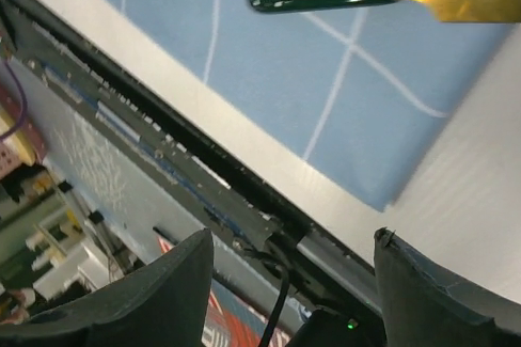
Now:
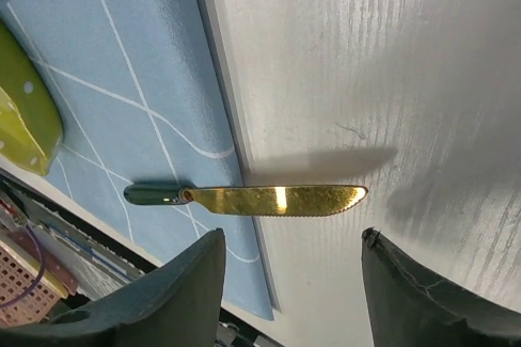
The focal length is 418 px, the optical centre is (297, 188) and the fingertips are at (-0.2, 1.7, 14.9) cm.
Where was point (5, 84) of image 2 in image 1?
out of view
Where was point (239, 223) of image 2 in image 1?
[473, 42]
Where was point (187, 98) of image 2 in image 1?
out of view
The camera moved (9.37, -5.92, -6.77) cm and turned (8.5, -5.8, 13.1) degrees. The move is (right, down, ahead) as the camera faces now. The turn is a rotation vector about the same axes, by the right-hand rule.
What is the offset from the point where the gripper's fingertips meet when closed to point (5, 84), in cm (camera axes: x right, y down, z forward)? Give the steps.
In image 1: out of view, so can't triangulate
Depth by eye ~ 21.4 cm
Right of the camera ~ -15.2 cm
Down from the camera ~ -5.4 cm
From the fingertips = (right, down, depth) - fingertips = (-15.2, -5.4, 21.4) - (-0.2, 1.7, 14.9) = (-15.0, -7.1, 6.5) cm
Between the fingers? no
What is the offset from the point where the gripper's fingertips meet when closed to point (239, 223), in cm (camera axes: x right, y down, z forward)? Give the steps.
In image 1: (473, 42)
Lens distortion: small
Without the rotation = (473, 42) rotated by (-8.5, 5.8, -13.1) degrees = (484, 63)
Disparity in x = 484 - 239 = 245 px
Pixels from centre = 484 - 297 = 187 px
Depth = (focal length * move right - pixels from centre * move ahead) / disparity = (418 * 9.37 - 187 * (-6.77)) / 245 = (3916.66 - (-1265.99)) / 245 = 5182.65 / 245 = 21.2 cm
Right of the camera = (x - centre x) * depth / focal length = (239 - 297) * 21.2 / 418 = -2.9 cm
Down from the camera = (y - centre y) * depth / focal length = (223 - 188) * 21.2 / 418 = 1.8 cm
From the fingertips = (right, down, depth) - fingertips = (-2.9, 1.8, 21.2) - (-0.2, 1.7, 14.9) = (-2.7, 0.1, 6.3) cm
Between the fingers? no
